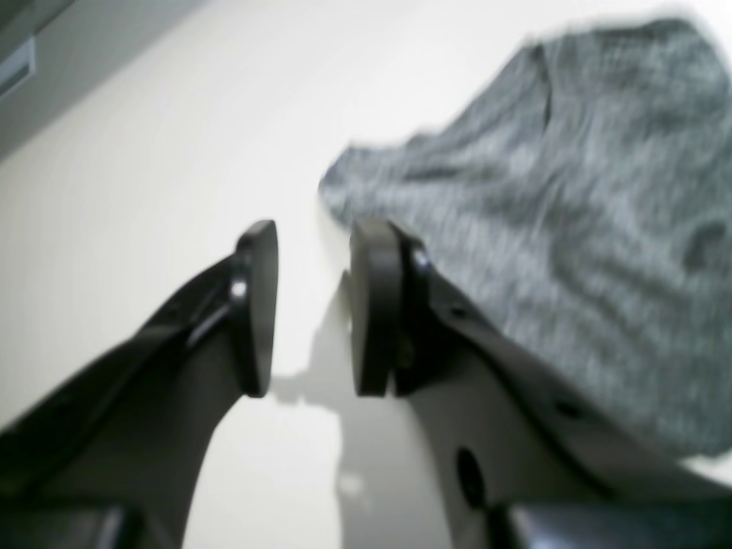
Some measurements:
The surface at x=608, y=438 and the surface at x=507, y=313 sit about eight inches from each other.
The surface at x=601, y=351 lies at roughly nine inches from the camera.
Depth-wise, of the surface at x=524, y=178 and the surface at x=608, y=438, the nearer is the surface at x=608, y=438.
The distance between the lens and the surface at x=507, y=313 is ten inches.
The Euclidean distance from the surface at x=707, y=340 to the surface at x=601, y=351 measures two inches.
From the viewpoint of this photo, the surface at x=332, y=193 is twelve inches away.
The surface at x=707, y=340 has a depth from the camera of eight inches.
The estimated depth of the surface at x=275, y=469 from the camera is eleven inches.
